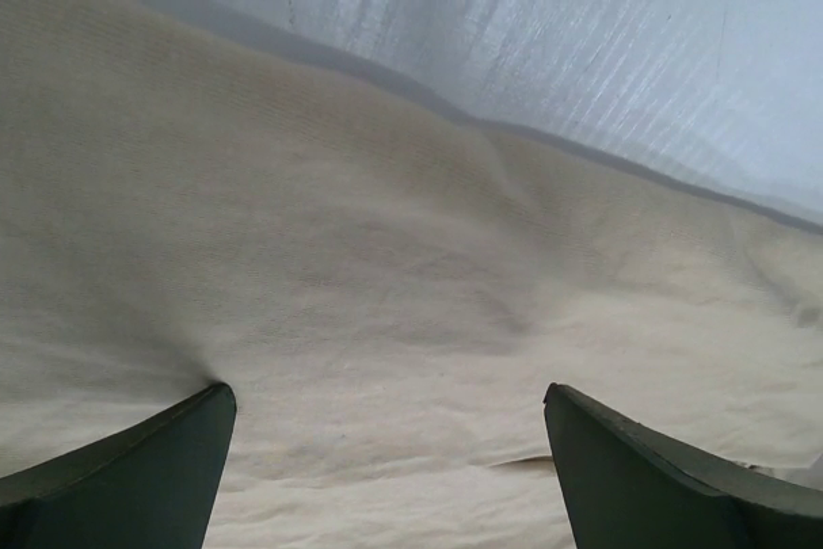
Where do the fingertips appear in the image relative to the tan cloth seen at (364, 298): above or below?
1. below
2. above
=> 1
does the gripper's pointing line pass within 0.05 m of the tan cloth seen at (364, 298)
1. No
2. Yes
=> 2
